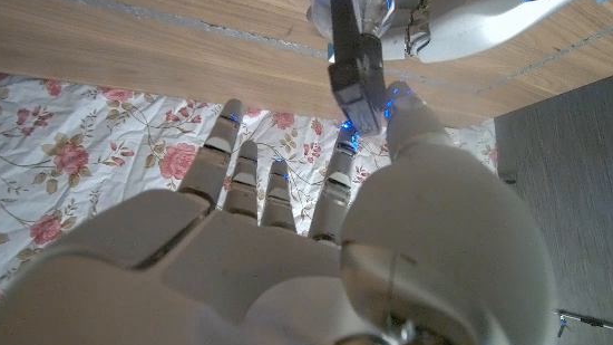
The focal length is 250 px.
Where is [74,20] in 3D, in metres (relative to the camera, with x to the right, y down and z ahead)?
(-0.324, -0.196, 0.359)

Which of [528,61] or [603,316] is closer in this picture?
[528,61]

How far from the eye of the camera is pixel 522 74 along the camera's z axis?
51.3cm

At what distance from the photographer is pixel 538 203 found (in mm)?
1515

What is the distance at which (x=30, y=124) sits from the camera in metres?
0.496

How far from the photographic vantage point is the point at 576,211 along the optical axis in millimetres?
1368

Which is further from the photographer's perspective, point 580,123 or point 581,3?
point 580,123

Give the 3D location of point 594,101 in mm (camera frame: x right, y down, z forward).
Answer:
(1605, -367, 1328)

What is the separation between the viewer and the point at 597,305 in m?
1.297

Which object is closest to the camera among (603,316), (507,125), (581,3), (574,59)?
(581,3)

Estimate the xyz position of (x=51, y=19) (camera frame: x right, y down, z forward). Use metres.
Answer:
(-0.351, -0.195, 0.356)

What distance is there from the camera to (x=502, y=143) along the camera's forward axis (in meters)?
1.695

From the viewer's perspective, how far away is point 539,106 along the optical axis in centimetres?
153.0

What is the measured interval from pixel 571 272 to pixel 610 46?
1.556m

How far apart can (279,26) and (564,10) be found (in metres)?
0.420

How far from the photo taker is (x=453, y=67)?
0.487 m

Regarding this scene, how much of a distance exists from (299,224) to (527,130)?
70.20 inches

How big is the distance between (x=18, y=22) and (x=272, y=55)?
351mm

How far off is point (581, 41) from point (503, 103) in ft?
0.768

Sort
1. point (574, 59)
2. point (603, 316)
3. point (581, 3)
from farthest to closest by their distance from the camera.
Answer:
1. point (603, 316)
2. point (574, 59)
3. point (581, 3)

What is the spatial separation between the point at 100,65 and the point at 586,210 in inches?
84.81

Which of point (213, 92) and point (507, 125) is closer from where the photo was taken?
point (213, 92)

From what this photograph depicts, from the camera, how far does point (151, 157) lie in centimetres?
55.3
